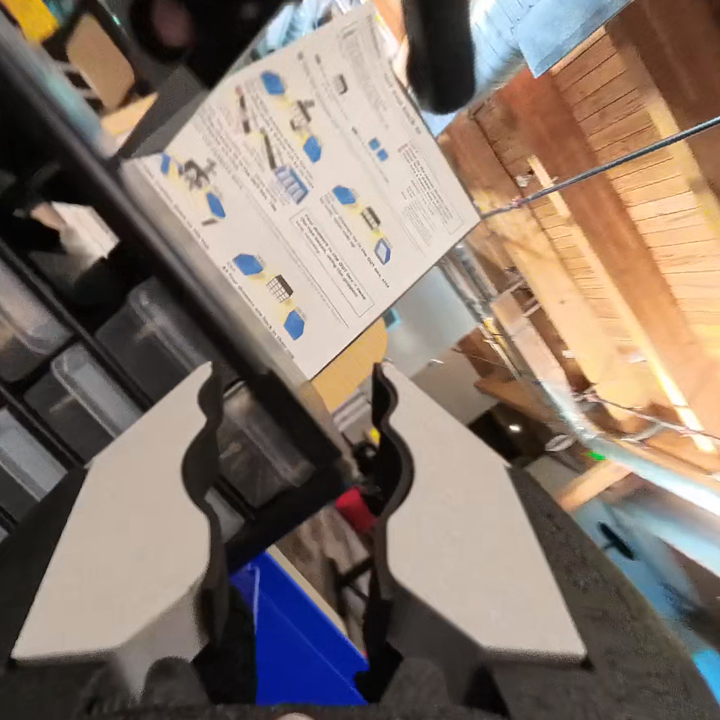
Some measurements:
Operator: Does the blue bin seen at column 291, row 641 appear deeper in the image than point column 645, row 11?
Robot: No
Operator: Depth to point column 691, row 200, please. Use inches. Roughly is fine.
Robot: 147 in
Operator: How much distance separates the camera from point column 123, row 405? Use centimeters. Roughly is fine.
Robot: 21 cm
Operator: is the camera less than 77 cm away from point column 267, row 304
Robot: Yes
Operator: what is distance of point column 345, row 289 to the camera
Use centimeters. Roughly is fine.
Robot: 53 cm
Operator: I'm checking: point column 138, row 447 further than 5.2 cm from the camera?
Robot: Yes
